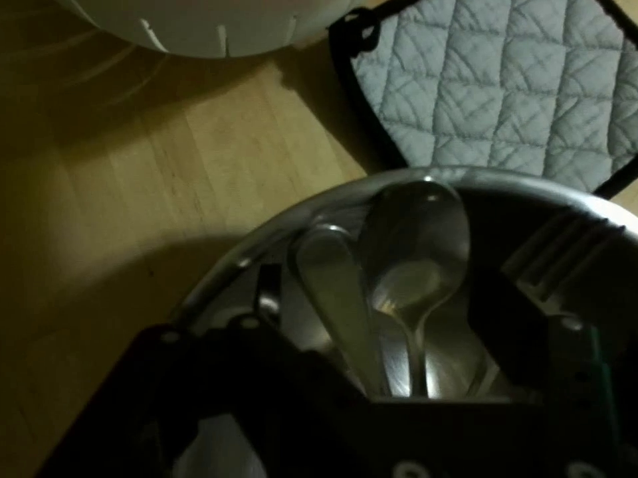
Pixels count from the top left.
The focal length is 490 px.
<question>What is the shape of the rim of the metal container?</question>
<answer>The rim of the metal container is round.</answer>
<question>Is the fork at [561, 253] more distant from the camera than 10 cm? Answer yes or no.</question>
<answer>Yes.</answer>
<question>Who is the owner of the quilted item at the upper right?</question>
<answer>The photo cannot tell.</answer>
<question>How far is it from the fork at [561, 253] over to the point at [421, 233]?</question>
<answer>Somewhere around 5.3 cm.</answer>
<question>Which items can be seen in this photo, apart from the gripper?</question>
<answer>Metal bowl, cutlery, quilted pad, pale slotted object, wooden surface</answer>
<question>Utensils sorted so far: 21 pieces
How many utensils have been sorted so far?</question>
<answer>21 pieces</answer>
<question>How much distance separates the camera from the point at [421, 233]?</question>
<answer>Estimated at 16.1 cm.</answer>
